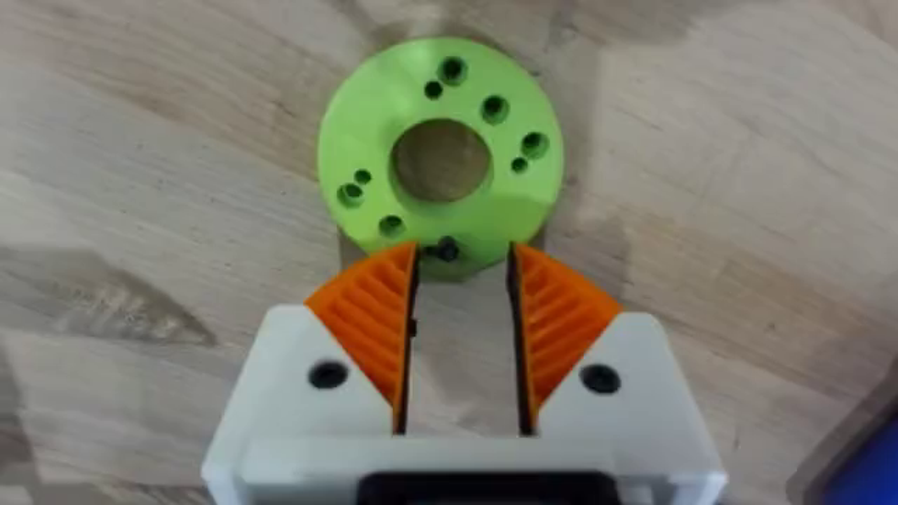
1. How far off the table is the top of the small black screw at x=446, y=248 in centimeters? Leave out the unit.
3.9
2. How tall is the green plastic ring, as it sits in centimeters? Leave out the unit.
3.6
